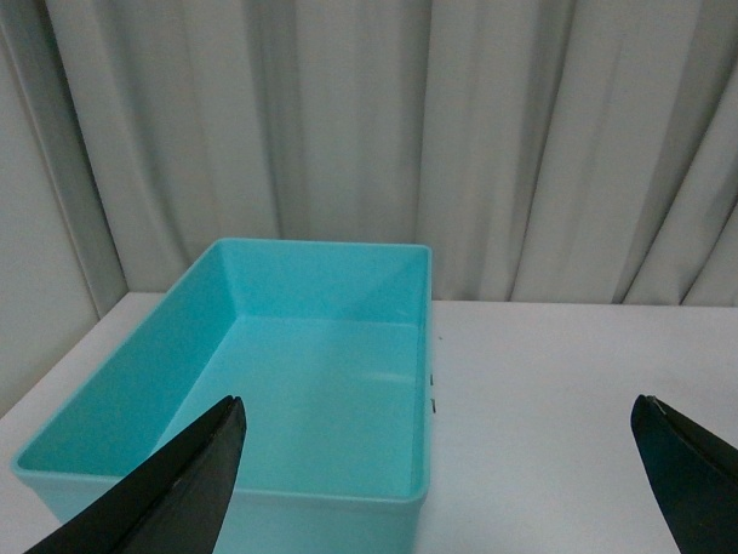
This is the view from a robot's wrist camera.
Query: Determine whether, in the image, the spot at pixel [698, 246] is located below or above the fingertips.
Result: above
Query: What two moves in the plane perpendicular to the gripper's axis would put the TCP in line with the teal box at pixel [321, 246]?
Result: left by 7.9 cm, down by 14.4 cm
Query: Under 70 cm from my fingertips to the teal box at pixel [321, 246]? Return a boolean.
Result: true
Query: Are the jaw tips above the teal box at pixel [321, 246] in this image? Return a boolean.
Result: false
